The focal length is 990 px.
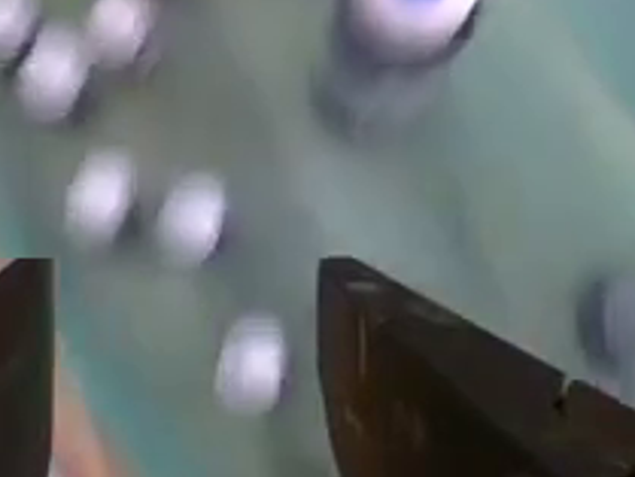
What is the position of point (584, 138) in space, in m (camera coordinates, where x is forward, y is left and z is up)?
(0.320, -0.078, 0.031)

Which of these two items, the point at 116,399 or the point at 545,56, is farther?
the point at 545,56

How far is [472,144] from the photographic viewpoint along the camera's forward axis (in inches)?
12.47

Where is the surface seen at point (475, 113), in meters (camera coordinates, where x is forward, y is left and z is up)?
(0.318, -0.046, 0.039)

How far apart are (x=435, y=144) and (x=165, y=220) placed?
8.6 cm

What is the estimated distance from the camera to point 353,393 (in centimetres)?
9.7

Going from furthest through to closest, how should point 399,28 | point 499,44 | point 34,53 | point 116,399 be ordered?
point 499,44, point 116,399, point 34,53, point 399,28

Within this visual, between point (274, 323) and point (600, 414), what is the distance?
23.1cm

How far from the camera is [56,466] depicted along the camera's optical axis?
0.29 meters

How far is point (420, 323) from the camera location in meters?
0.09

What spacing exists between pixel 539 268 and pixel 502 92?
0.178 feet

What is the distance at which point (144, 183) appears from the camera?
1.005ft

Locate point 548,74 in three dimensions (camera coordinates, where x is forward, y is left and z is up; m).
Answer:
(0.322, -0.069, 0.051)

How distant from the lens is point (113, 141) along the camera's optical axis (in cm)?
30.7

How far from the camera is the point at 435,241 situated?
1.023 feet

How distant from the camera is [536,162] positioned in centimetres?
31.7

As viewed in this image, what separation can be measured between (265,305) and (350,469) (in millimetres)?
206

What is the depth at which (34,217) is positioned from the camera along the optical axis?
0.30 meters

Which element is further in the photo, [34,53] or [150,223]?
[150,223]

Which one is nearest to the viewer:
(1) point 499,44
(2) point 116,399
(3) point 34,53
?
(3) point 34,53

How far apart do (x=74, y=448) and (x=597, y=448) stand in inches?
9.66

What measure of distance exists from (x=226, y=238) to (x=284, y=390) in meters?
0.05
